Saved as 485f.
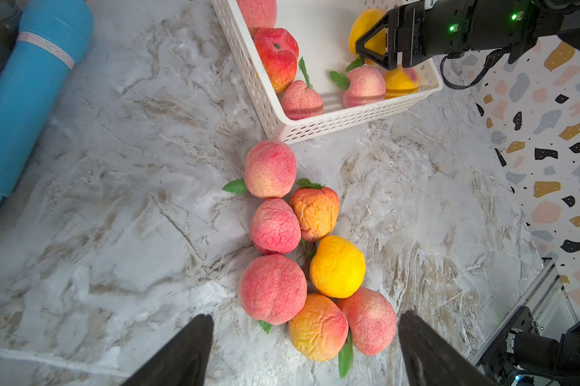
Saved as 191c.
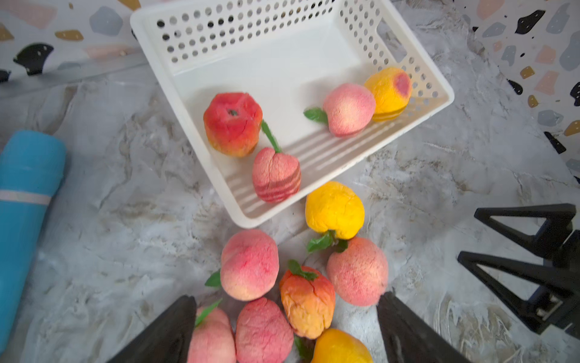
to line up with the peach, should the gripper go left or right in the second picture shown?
Left

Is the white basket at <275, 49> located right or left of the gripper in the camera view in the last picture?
Left

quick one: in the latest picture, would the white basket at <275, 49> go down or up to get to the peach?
Down

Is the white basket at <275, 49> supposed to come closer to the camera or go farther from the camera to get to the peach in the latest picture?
Closer

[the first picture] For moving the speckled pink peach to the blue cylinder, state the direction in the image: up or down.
Up

